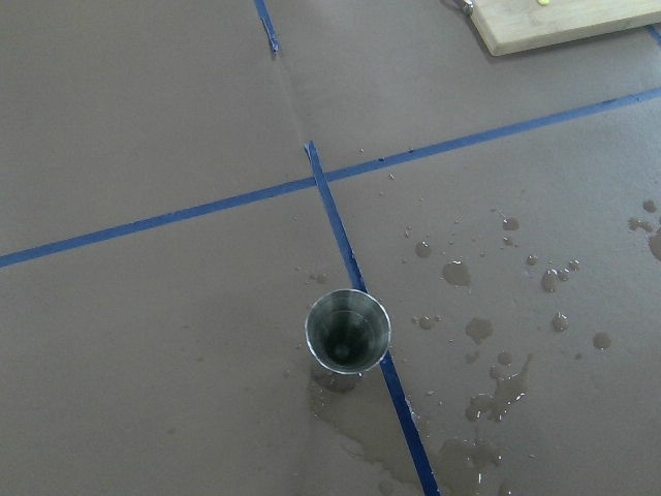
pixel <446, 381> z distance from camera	0.371m
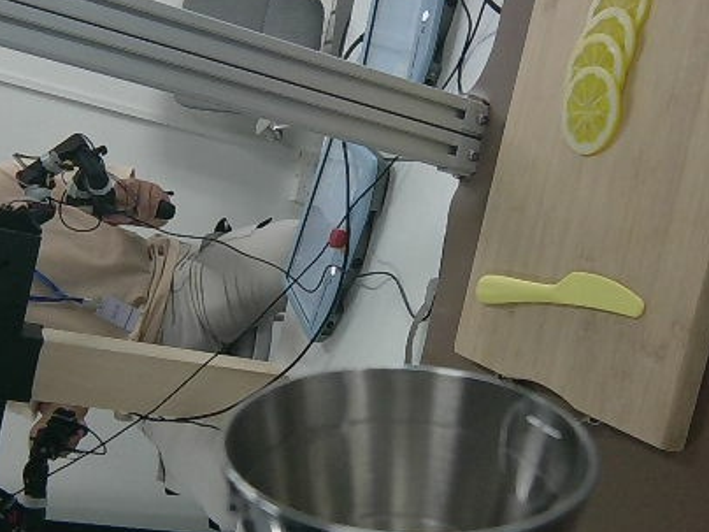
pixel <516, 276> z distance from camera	0.612m
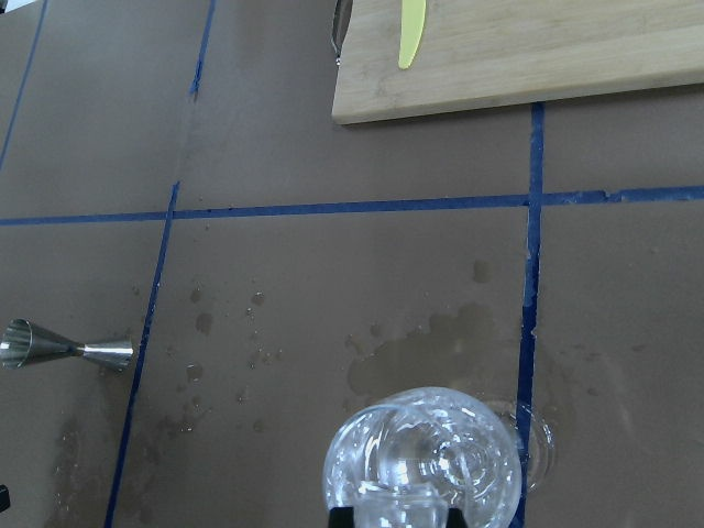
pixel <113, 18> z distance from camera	0.742m
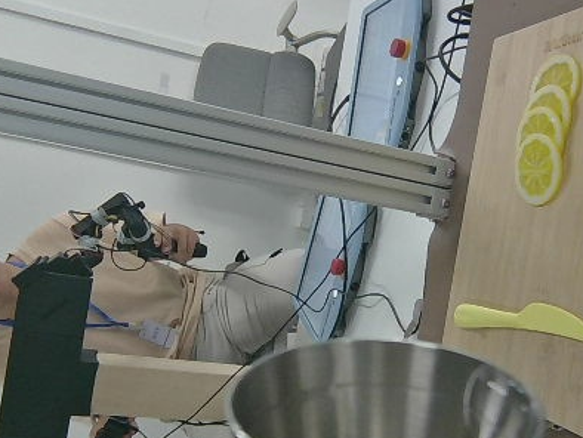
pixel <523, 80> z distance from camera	0.621m
